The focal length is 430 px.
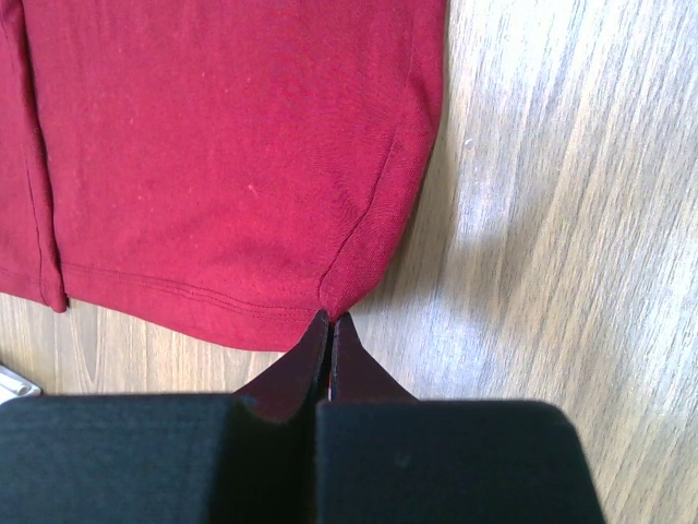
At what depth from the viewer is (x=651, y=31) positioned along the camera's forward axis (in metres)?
0.14

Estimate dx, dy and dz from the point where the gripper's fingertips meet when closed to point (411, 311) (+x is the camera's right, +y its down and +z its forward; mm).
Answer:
(34, 1, 46)

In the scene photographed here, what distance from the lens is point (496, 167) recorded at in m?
0.17

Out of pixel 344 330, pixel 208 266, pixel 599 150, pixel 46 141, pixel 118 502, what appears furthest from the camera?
pixel 46 141

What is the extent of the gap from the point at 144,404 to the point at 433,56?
0.17m

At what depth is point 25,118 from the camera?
296 mm

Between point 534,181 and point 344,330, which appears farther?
point 534,181

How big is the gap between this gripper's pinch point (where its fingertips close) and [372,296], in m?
0.06

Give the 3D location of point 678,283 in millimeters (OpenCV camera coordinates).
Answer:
(112, 6, 145)

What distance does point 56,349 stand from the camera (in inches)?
14.00

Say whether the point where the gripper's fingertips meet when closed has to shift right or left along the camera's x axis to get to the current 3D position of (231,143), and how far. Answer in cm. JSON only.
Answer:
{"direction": "left", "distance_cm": 5.6}

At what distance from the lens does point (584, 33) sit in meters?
0.14

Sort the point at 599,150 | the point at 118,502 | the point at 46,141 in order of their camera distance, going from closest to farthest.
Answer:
the point at 118,502 < the point at 599,150 < the point at 46,141

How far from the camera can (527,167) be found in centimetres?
16.1

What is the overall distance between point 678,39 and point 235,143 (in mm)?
186

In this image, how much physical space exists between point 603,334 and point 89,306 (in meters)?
0.33

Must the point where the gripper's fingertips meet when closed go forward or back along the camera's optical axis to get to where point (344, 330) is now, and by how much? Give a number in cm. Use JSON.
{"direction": "back", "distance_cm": 2.8}

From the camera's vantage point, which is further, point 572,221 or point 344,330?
point 572,221

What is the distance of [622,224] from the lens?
0.15 metres

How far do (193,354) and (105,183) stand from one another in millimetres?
126

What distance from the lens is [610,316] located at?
15.7 cm

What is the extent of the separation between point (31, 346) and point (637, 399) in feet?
1.47

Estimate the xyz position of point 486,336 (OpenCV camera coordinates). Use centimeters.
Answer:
(5.7, 2.9, 18.0)

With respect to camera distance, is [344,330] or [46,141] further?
[46,141]

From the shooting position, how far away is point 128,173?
0.869 ft

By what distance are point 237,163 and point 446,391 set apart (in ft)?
0.51

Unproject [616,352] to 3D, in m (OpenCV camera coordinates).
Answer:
(0.099, 0.032, 0.158)
